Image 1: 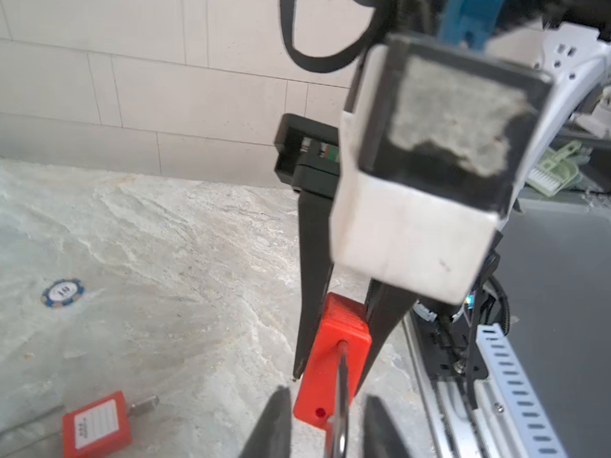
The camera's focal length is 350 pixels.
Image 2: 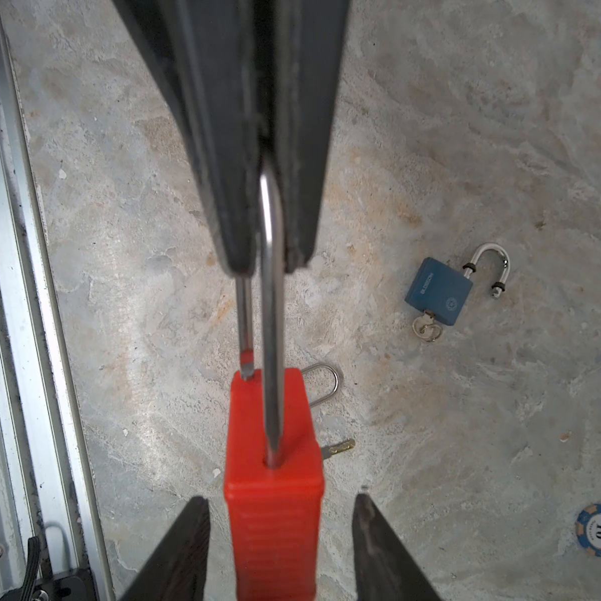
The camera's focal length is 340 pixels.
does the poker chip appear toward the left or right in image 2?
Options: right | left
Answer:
right
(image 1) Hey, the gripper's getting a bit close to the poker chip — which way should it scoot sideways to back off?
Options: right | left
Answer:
right
